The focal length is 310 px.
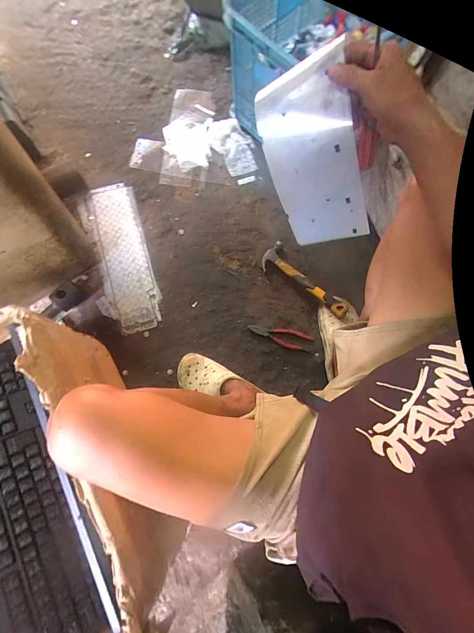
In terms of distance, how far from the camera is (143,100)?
0.958 m

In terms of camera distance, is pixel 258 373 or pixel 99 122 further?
pixel 99 122

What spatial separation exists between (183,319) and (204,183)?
41.6cm

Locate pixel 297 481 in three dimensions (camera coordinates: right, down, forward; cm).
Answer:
(8.6, 23.2, 43.1)

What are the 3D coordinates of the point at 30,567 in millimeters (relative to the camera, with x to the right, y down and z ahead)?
(-276, 336, 415)

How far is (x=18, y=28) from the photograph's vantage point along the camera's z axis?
879mm

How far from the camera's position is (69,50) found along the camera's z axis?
91.3 centimetres

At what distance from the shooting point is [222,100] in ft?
3.107

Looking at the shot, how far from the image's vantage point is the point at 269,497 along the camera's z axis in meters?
0.413

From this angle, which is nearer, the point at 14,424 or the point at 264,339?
the point at 14,424

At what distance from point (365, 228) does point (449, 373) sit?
0.934 ft

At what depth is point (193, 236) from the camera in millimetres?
900

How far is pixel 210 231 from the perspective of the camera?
0.899 meters

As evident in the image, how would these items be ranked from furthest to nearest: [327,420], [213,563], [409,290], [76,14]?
[76,14], [213,563], [409,290], [327,420]

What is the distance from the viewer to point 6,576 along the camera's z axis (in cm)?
40.1

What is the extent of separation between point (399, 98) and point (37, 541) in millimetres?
703

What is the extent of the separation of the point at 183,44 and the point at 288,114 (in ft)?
2.470

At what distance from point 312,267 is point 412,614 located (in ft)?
2.459

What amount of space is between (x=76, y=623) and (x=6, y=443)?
0.259 m

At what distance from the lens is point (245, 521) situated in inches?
15.97

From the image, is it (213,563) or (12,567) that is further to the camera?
(213,563)

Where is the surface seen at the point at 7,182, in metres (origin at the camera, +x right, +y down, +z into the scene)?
(-0.371, -0.217, 0.504)

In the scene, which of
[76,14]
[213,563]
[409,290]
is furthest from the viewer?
[76,14]
